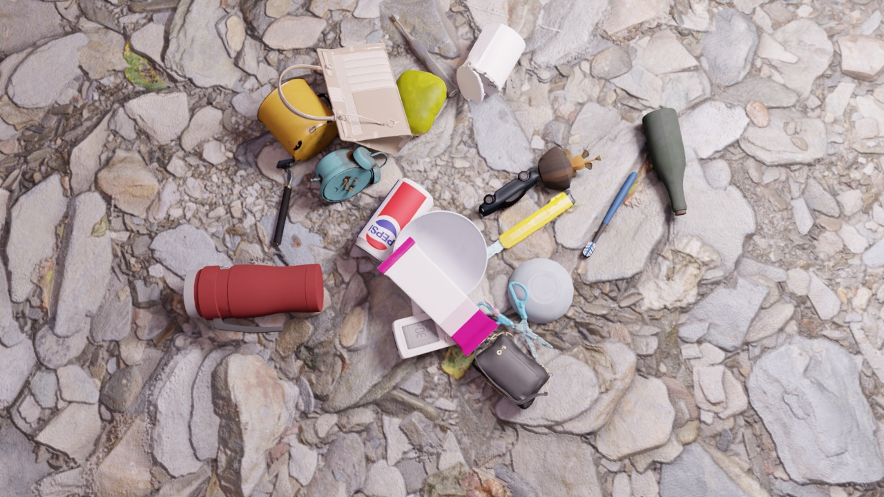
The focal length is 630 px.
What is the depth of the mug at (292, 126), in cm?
103.4
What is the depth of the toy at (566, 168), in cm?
103.0
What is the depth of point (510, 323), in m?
0.982
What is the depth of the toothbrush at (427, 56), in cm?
109.0
